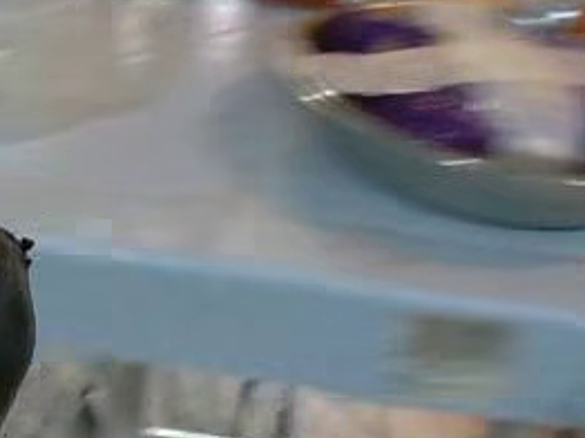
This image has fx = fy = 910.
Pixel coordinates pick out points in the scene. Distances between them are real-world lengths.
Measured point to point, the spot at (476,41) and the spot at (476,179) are 0.088 metres apart.
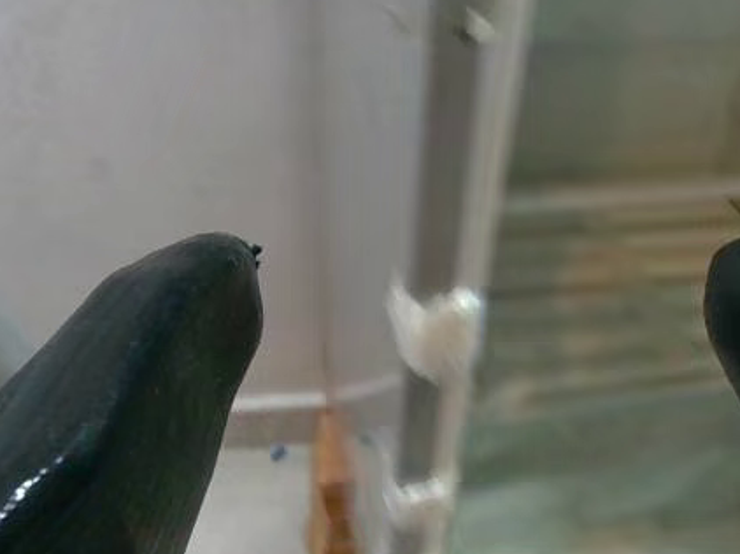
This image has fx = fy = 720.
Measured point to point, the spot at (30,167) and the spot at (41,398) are 0.718 metres apart.
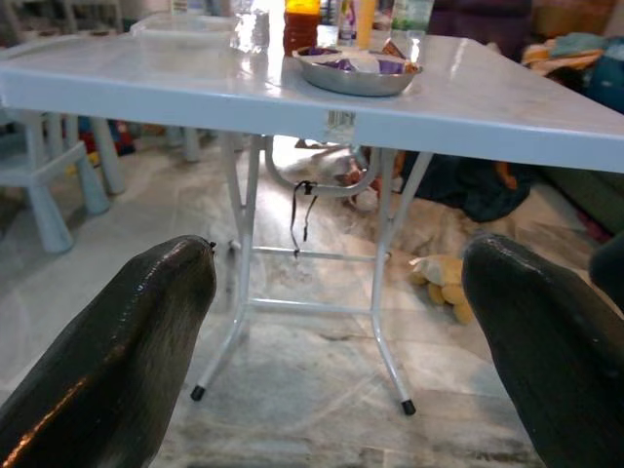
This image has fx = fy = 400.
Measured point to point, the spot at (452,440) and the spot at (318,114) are 0.809 metres apart.
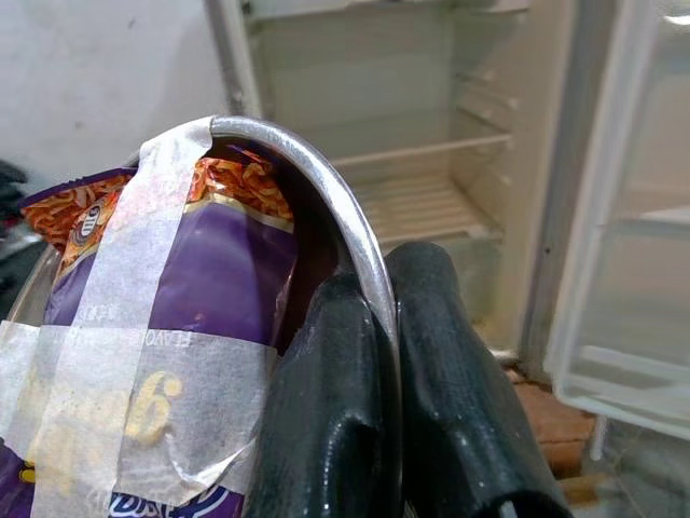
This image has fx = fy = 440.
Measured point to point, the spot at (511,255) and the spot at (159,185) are 0.682 metres apart.
